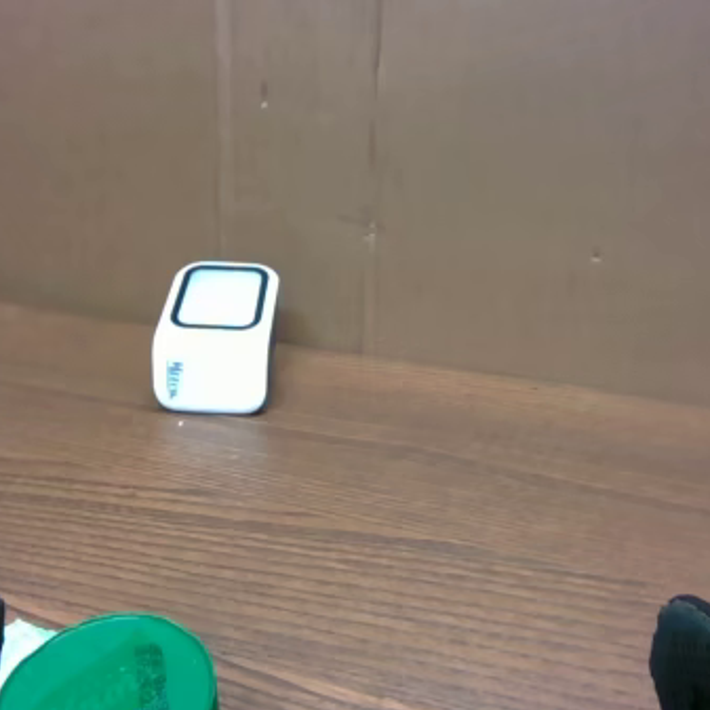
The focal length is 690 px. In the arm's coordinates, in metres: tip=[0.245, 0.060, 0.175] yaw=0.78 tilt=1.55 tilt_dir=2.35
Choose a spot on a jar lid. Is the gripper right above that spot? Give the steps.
Jar lid: at (112, 694)
Spot straight below the gripper: below the picture
Error right in the picture ≈ -0.062 m
Error up in the picture ≈ 0.074 m
Picture right, in the arm's axes = (cos(yaw), sin(yaw)) = (cos(0.78), sin(0.78)) = (0.711, 0.703)
Picture up, in the arm's axes = (-sin(yaw), cos(yaw)) = (-0.703, 0.711)
Move = error right * picture right + error up * picture up = -0.062 * (0.711, 0.703) + 0.074 * (-0.703, 0.711) = (-0.096, 0.009) m
New position = tip + move = (0.245, 0.060) + (-0.096, 0.009) = (0.149, 0.069) m
Length of the move = sqrt((-0.096)^2 + 0.009^2) = 0.096 m
Lined up (within 0.02 m)? 0.096 >= 0.02, so no
